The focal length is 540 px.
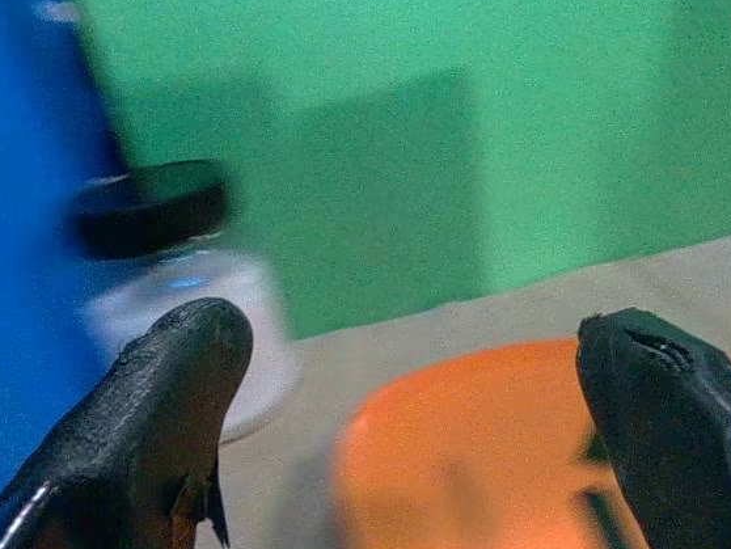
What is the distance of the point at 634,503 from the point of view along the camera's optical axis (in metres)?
0.080

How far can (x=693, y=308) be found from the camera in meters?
0.414

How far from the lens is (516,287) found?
0.478 meters

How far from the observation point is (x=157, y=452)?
6.6 cm

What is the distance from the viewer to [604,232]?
1.544ft

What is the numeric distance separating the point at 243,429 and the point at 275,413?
0.087 ft

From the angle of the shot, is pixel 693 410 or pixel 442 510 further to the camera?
pixel 442 510

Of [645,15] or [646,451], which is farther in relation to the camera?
[645,15]

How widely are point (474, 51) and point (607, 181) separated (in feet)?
0.532

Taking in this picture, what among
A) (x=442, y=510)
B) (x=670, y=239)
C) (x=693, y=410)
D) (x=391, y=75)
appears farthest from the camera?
(x=670, y=239)

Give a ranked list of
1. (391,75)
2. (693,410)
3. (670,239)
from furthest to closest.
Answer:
(670,239)
(391,75)
(693,410)

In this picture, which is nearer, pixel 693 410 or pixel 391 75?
pixel 693 410

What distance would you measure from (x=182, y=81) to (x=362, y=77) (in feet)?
0.397

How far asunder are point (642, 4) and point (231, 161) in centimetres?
31.9

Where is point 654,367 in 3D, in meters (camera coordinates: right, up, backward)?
(0.041, -0.013, -0.075)

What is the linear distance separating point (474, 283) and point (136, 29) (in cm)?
31.8

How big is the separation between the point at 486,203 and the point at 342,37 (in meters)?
0.170

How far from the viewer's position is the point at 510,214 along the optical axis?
0.445 metres

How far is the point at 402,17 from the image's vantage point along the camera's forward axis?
36.4 cm

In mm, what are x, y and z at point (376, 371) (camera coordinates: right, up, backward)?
(8, -74, -407)

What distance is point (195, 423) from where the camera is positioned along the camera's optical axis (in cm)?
7.6

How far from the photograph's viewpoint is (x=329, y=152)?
0.396 metres

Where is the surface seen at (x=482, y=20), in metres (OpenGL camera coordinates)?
(0.082, 0.177, -0.374)
